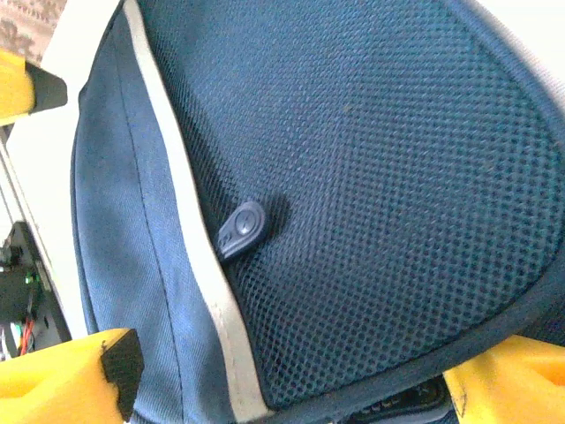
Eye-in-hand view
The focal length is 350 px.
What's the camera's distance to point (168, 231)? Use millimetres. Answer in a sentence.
Point (168, 231) sits about 127 millimeters away.

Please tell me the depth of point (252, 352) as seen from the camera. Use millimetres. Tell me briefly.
Close to 98 millimeters.

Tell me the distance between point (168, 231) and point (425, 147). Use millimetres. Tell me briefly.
Approximately 92 millimeters.

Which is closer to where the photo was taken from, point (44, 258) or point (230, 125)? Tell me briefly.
Looks like point (230, 125).

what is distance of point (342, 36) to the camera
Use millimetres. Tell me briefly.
109 millimeters from the camera.

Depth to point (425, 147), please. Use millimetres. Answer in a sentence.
It's roughly 91 millimeters from the lens.

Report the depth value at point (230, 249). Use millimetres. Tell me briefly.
Depth: 107 millimeters.

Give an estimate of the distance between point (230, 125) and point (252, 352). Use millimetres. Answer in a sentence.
My estimate is 77 millimeters.

